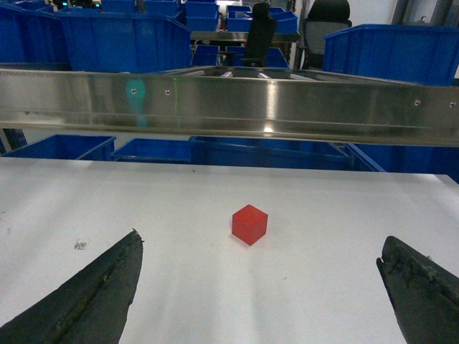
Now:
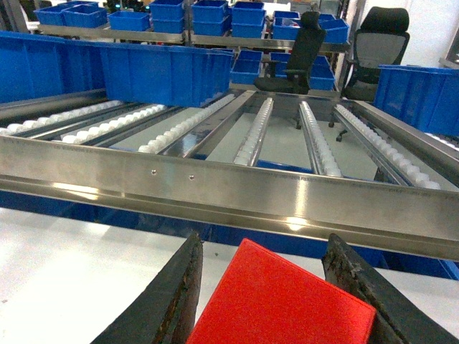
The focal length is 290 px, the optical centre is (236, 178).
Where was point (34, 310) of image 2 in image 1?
[33, 216]
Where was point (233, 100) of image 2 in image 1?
[196, 71]
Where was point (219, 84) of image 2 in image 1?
[181, 57]
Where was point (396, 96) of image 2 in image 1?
[339, 60]
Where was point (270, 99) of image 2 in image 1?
[229, 72]
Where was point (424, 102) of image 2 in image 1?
[361, 56]
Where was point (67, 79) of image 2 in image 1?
[29, 50]
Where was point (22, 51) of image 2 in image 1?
out of view
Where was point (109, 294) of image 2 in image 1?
[101, 202]
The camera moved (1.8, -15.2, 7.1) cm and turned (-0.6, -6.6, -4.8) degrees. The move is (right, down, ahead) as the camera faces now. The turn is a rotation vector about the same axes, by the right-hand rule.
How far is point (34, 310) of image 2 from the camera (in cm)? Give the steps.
Match in image 1: (33, 216)
Lens distortion: small
Without the rotation = (33, 216) rotated by (0.6, 6.6, 4.8) degrees = (77, 196)
Parallax in y = 196 − 310 = -114 px
Pixels from centre = 196 − 178 = 18 px
Depth = (focal length × move down − pixels from centre × move ahead) ÷ parallax = (290 × (-15.2) − 18 × 7.1) ÷ (-114) = (-4408 − 127.8) ÷ (-114) = -4535.8 ÷ (-114) = 39.8 cm
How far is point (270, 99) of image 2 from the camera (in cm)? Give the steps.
Match in image 1: (229, 72)
Lens distortion: small
Without the rotation = (229, 72) rotated by (0.6, 6.6, 4.8) degrees = (272, 69)
Parallax in y = 69 − 99 = -30 px
Pixels from centre = 69 − 178 = -109 px
Depth = (focal length × move down − pixels from centre × move ahead) ÷ parallax = (290 × (-15.2) − (-109) × 7.1) ÷ (-30) = (-4408 − (-773.9)) ÷ (-30) = -3634.1 ÷ (-30) = 121.1 cm
